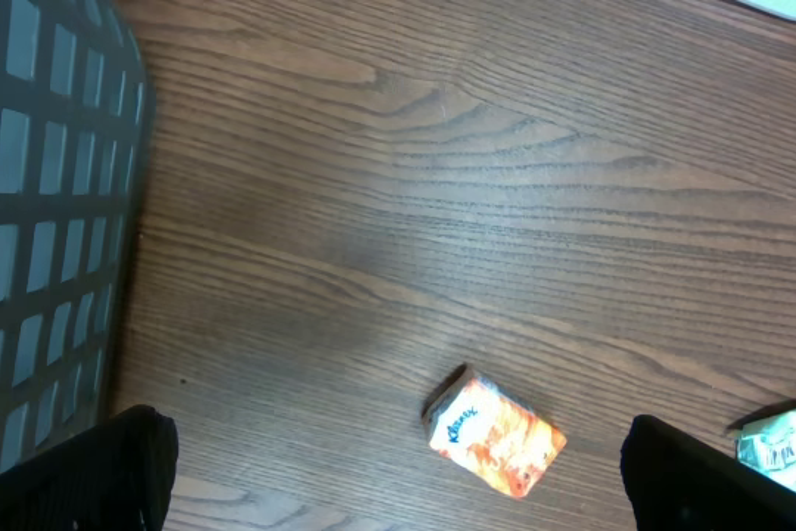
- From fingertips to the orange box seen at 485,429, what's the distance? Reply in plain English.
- Right now, the orange box seen at 485,429 is 216 mm from the gripper tips.
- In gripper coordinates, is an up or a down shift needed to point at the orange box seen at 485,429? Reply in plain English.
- In the gripper's own frame, pointing straight at the orange box seen at 485,429 requires the gripper to move down.
